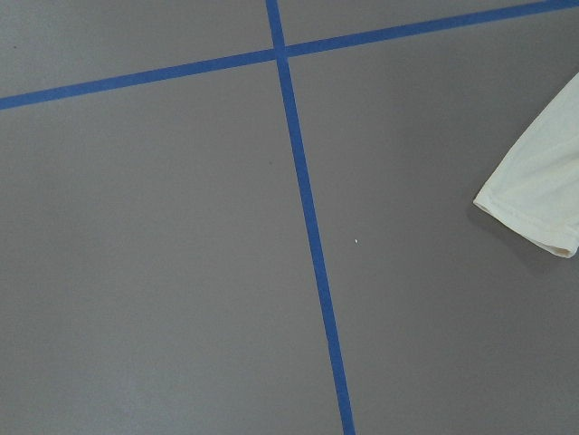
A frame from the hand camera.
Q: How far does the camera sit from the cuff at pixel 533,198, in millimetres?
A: Approx. 360 mm.
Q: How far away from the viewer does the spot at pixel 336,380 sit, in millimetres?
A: Approx. 370 mm.
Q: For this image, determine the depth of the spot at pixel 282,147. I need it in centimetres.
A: Approx. 37 cm.
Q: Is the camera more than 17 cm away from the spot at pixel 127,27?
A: Yes.
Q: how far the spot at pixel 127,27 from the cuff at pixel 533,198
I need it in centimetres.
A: Approx. 38 cm.
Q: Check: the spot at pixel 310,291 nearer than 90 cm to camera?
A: Yes.
